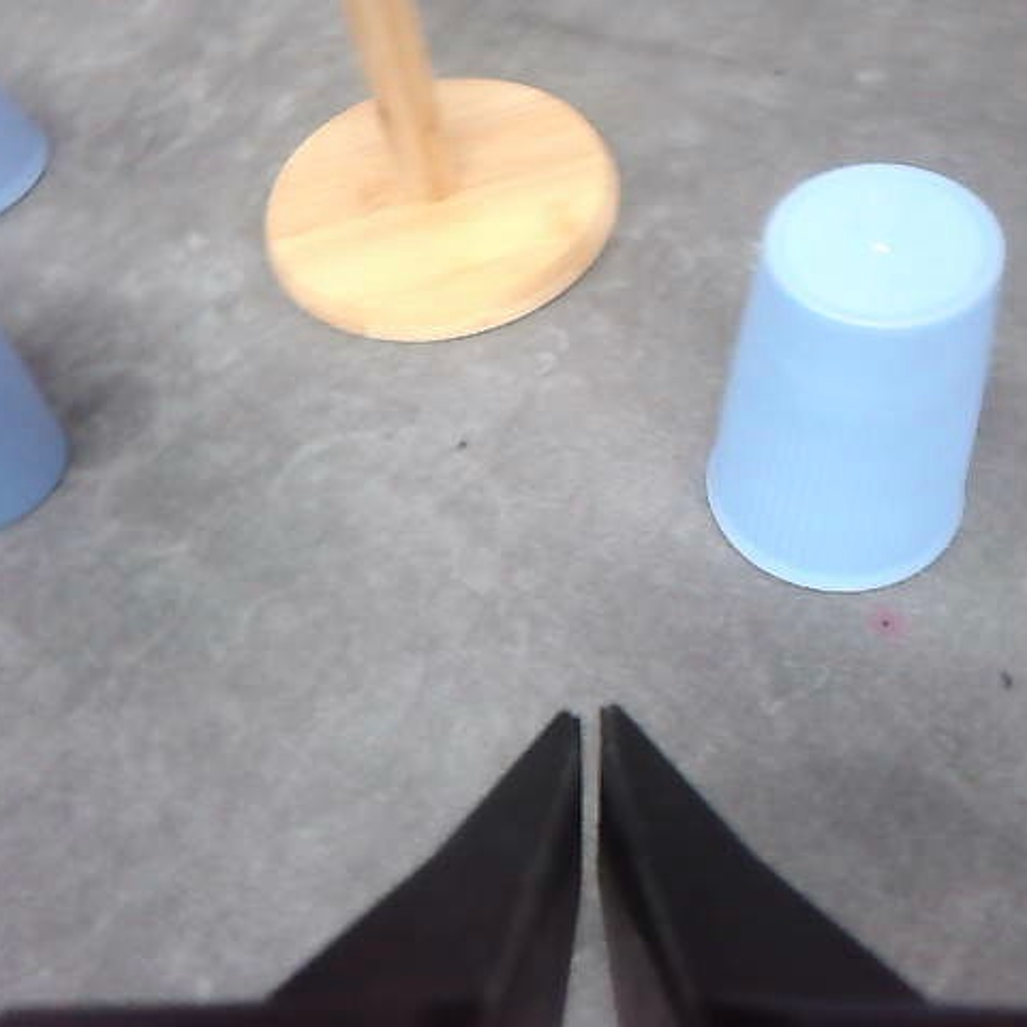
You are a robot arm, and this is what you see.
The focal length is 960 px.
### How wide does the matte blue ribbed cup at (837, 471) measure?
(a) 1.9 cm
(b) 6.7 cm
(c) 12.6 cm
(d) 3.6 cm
b

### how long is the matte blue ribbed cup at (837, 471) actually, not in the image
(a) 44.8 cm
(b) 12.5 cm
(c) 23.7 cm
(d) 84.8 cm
b

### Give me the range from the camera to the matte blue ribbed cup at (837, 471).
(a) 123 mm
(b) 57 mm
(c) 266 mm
c

